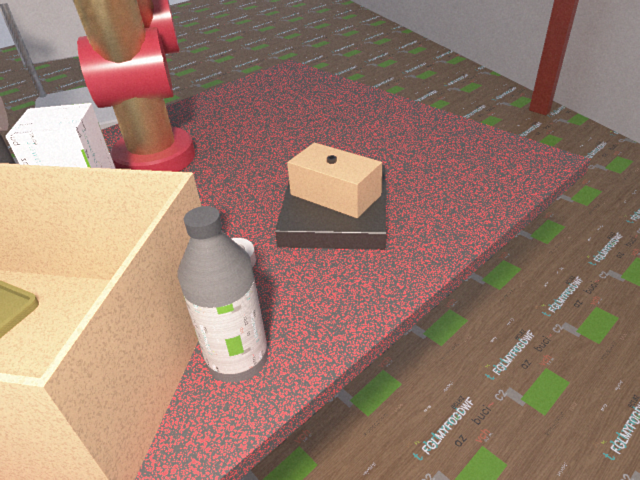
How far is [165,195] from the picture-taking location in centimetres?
52.9

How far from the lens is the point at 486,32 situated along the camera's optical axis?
3152 mm

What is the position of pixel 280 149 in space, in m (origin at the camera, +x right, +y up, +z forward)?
(-0.072, 0.164, 0.889)

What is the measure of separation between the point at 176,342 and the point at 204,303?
9.2 centimetres

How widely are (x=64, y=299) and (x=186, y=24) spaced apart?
172.84 inches

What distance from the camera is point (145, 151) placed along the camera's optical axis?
2.703 feet

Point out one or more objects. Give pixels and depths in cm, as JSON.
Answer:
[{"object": "box", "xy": [335, 180], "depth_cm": 65.1}]

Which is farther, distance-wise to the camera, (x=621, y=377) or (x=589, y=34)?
(x=589, y=34)

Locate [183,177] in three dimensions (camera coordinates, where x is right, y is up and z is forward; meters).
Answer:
(-0.142, 0.065, 0.509)

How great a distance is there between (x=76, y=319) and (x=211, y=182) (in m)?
0.317

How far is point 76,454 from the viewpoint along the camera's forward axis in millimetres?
374

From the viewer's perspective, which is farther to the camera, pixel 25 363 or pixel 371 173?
pixel 371 173

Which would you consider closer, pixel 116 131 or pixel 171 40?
pixel 171 40

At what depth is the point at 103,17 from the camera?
0.668 metres

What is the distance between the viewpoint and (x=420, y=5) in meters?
3.728

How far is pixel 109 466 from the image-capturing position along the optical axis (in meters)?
0.396

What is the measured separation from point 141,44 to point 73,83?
10.401ft

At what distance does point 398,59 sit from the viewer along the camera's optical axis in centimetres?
344.9
